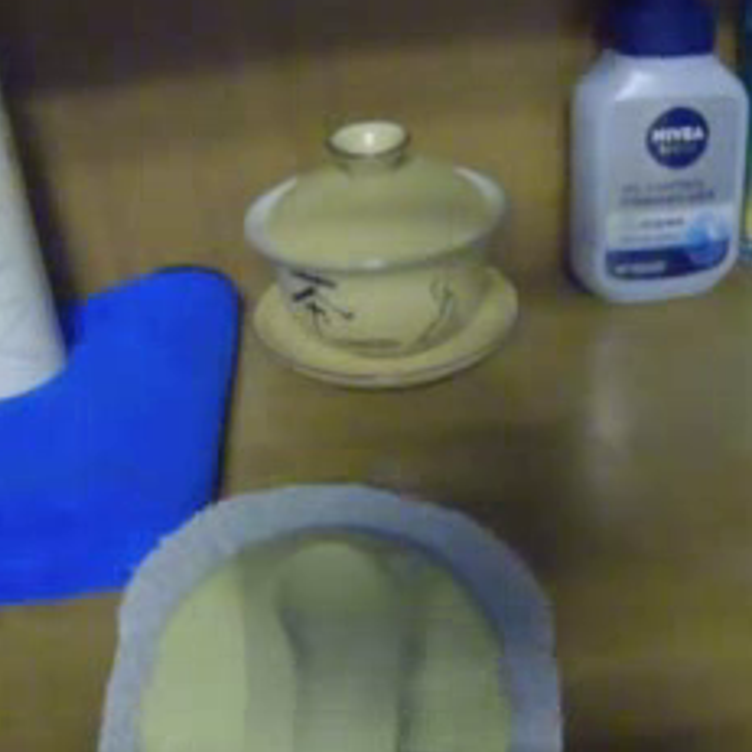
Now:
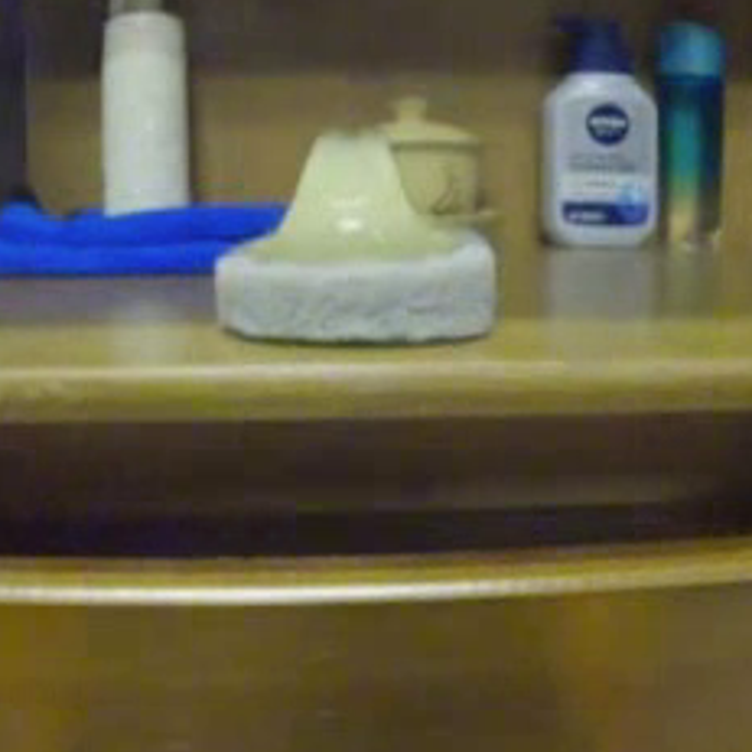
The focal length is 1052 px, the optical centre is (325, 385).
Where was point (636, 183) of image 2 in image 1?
[714, 214]
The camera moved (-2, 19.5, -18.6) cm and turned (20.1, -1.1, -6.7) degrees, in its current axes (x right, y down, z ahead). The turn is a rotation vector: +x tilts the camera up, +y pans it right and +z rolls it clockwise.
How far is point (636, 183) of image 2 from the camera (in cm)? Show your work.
Match in image 1: (714, 214)
Lens distortion: too large to triangulate
Depth ≈ 52.8 cm
